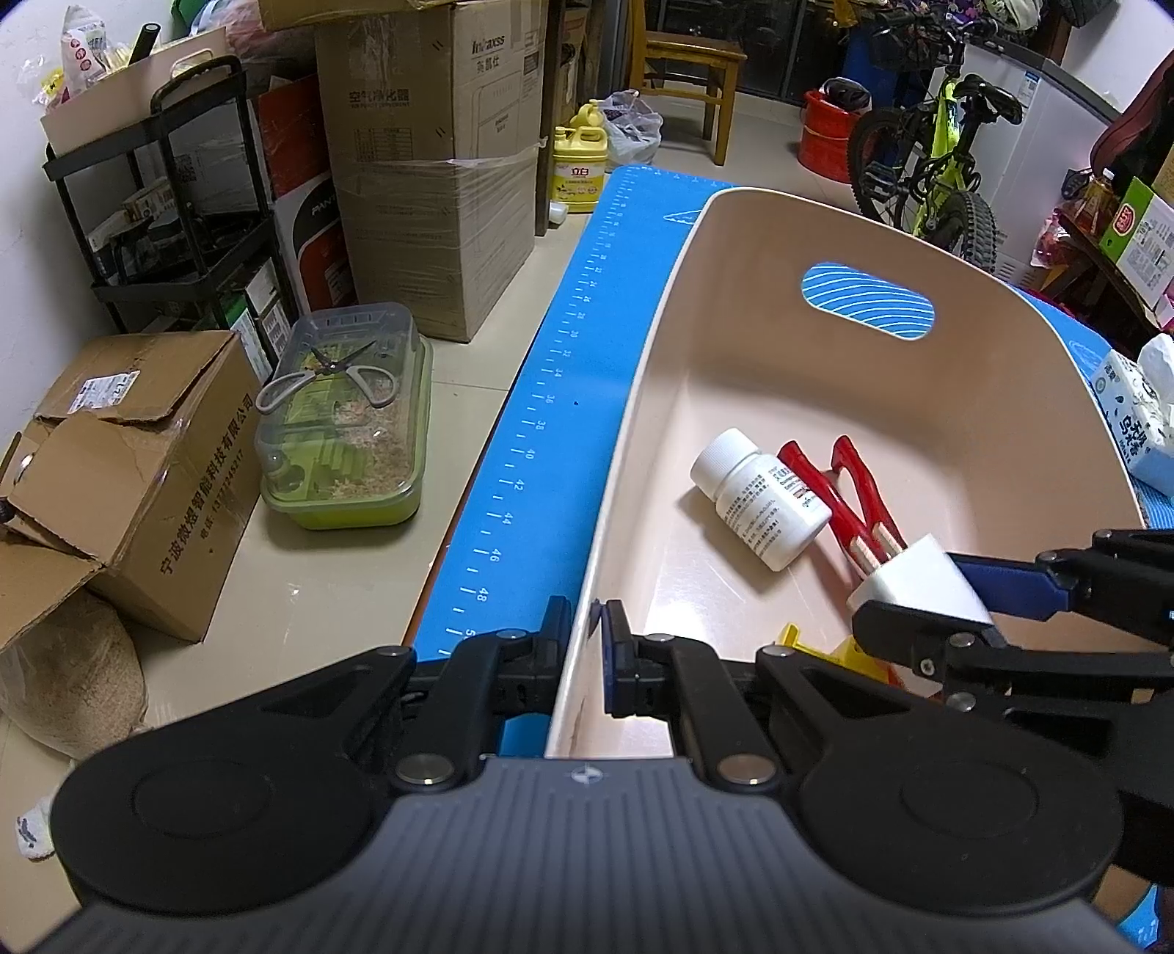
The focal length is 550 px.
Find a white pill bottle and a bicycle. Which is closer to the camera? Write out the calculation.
White pill bottle: at (776, 514), depth ≈ 21.7 cm
Bicycle: at (915, 177), depth ≈ 80.5 cm
Compare the depths: 21.7 < 80.5
Answer: white pill bottle
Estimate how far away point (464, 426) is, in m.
0.86
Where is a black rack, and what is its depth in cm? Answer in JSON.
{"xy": [210, 266], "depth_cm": 62.0}
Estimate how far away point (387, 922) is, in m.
0.04
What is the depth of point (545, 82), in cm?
90.1
